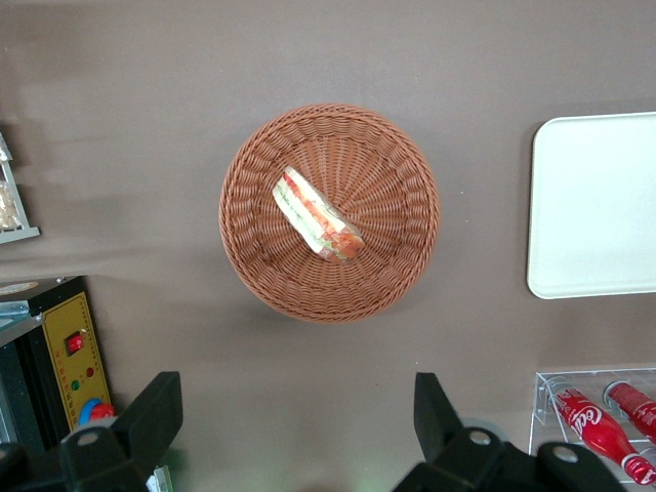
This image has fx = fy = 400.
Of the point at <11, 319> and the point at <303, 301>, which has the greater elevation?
The point at <11, 319>.

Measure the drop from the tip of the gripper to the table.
43.2 centimetres.

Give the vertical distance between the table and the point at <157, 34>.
0.0 centimetres.

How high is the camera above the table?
58.1 centimetres.

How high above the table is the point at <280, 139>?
3.5 centimetres.

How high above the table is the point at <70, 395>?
9.6 centimetres.

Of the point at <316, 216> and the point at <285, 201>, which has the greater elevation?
The point at <316, 216>.

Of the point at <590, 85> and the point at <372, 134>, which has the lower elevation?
The point at <590, 85>.

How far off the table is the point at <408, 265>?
4.4 centimetres.

